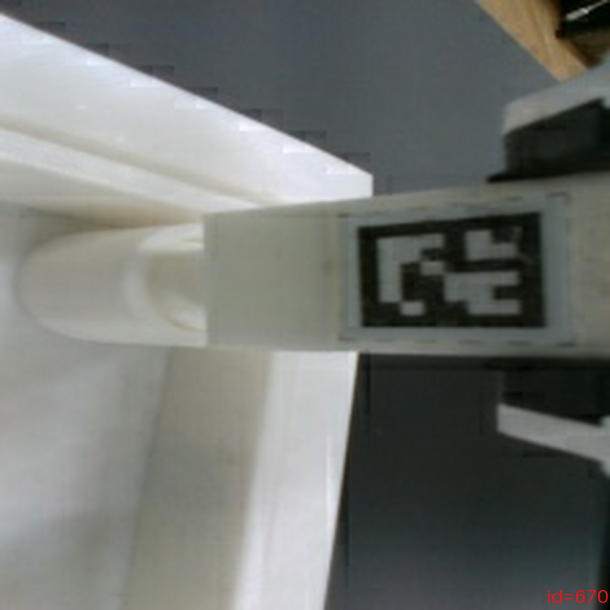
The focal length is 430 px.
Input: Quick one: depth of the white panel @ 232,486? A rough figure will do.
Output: 13 cm, roughly.
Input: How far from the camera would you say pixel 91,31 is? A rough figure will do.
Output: I'd say 14 cm.
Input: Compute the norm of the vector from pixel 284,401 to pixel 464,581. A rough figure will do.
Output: That's roughly 19 cm.
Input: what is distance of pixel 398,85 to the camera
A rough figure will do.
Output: I'd say 22 cm.
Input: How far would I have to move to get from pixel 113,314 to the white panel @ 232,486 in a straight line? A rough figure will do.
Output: It comes to 6 cm.
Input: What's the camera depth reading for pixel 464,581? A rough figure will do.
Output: Maybe 25 cm.
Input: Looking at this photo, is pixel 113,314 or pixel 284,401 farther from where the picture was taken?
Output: Pixel 284,401 is farther.
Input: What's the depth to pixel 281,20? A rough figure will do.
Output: I'd say 18 cm.
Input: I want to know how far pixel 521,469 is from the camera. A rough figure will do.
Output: About 29 cm from the camera.
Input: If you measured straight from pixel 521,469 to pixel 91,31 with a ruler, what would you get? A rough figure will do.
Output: Roughly 28 cm in a straight line.
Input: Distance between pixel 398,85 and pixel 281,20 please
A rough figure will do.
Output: Around 5 cm, point to point.
